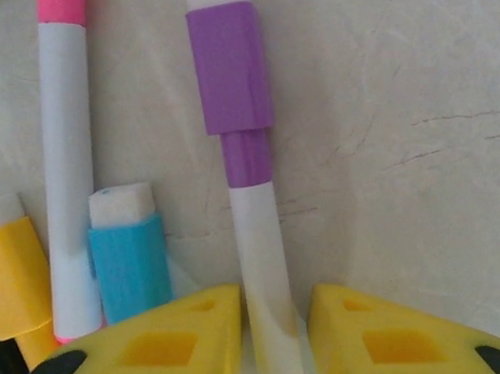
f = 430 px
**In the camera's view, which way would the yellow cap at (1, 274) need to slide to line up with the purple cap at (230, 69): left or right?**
right

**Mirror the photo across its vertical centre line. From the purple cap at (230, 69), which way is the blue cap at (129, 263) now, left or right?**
right

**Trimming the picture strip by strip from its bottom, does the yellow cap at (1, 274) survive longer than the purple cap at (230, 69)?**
no

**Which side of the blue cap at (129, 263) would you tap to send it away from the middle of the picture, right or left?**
right

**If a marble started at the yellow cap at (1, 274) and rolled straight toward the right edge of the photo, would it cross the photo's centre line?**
yes

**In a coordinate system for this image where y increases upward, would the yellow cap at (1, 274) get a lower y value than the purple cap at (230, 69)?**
yes

